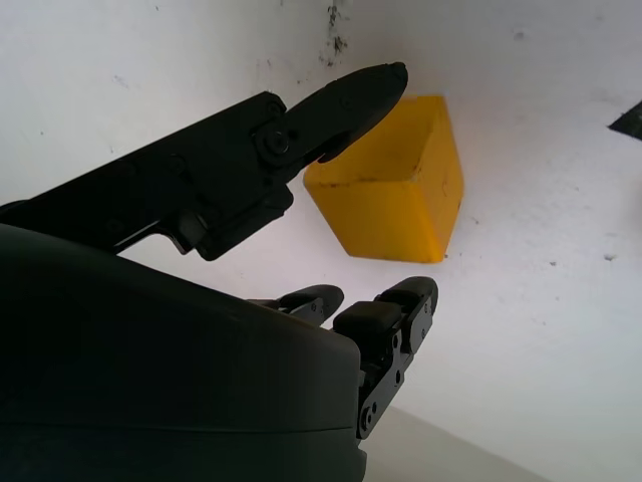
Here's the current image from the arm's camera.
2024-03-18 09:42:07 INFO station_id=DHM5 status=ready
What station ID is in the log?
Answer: The station ID in the log is DHM5.
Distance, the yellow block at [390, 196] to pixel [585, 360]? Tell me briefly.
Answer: Around 21.8 centimeters, point to point.
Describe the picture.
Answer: A black robotic gripper with jointed fingers reaches over a yellow block-like object on a scuffed white surface.
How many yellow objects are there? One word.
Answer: One
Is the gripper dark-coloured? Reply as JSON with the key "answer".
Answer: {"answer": "yes"}
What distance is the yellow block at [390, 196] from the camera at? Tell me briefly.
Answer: Around 14.2 centimeters.
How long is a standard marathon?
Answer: About 42.2 kilometres
